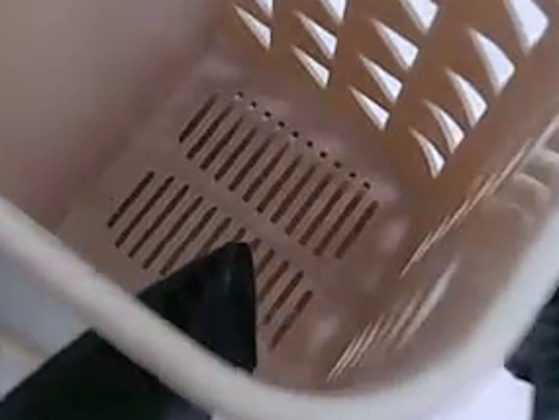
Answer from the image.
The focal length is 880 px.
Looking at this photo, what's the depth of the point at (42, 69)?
19.2 cm

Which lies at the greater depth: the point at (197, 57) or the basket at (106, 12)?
the point at (197, 57)

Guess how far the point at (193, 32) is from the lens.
23.5 cm

